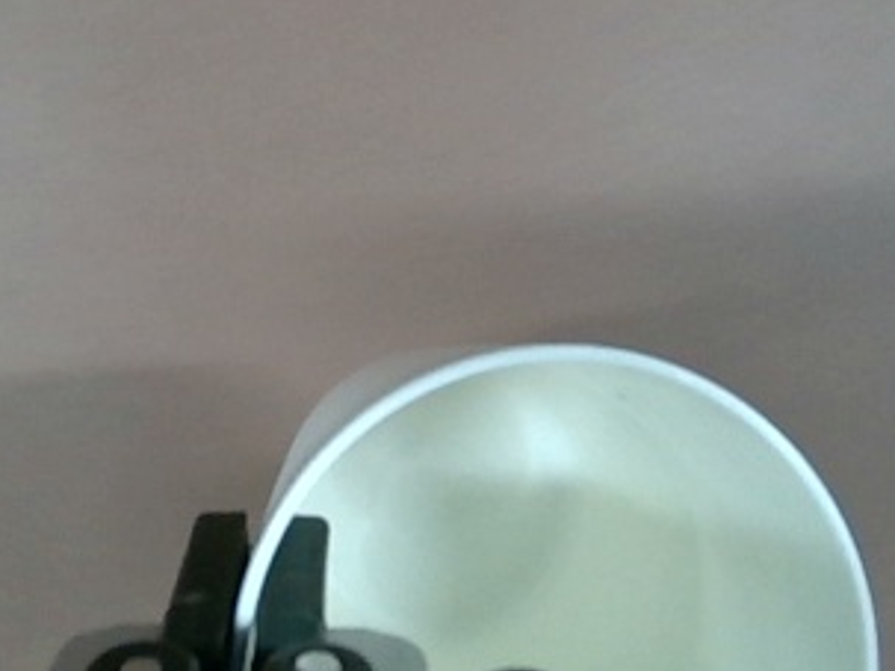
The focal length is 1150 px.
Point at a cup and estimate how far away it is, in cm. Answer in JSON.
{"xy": [586, 515], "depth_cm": 20.8}
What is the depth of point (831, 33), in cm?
30.6
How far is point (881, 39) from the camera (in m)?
0.307
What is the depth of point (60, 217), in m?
0.290
